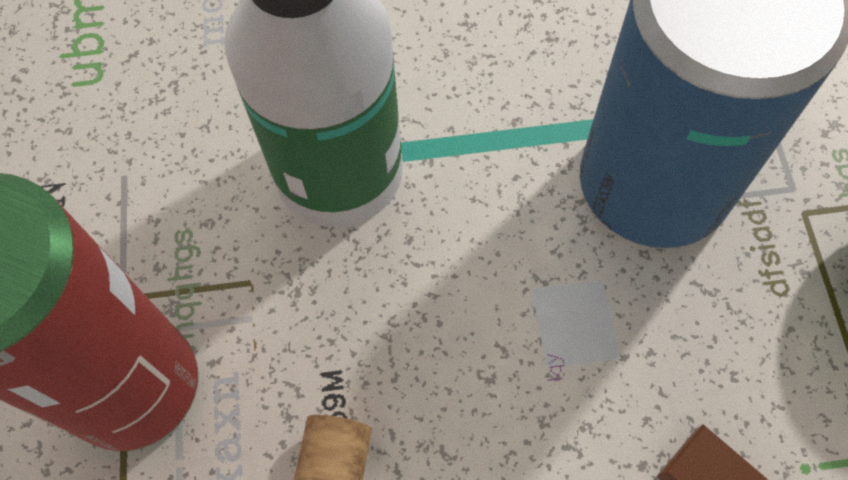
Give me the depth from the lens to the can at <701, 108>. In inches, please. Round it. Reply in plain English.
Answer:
From the viewpoint of this photo, the can at <701, 108> is 10 inches away.
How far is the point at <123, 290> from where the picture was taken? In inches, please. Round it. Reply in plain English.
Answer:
The point at <123, 290> appears at a camera distance of 10 inches.
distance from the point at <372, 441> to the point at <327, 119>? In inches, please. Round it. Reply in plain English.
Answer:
A string stretched from the point at <372, 441> to the point at <327, 119> would measure 5 inches.
